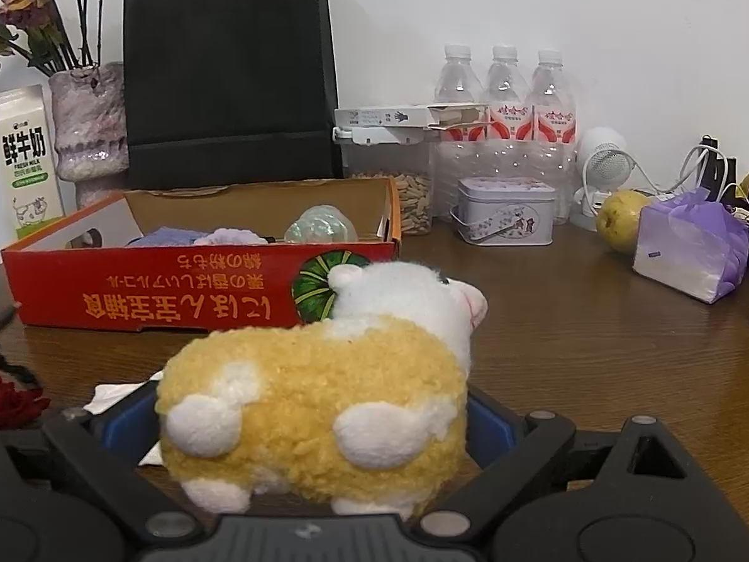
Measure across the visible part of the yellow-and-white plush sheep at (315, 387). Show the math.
Physical size: about 7.8 cm
Edge pixels: (160, 382), (468, 393)
Size in the image = sqrt((468 - 160)^2 + (393 - 382)^2) = 308 px
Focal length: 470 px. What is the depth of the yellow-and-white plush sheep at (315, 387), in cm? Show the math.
Distance = focal length * physical size / size in the image = 470 * 7.8 / 308 = 11.9 cm
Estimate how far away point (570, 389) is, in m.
0.24
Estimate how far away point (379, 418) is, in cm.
10.0
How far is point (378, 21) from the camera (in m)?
0.54
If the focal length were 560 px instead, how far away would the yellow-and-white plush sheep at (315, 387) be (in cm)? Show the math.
Distance = focal length * physical size / size in the image = 560 * 7.8 / 308 = 14.2 cm
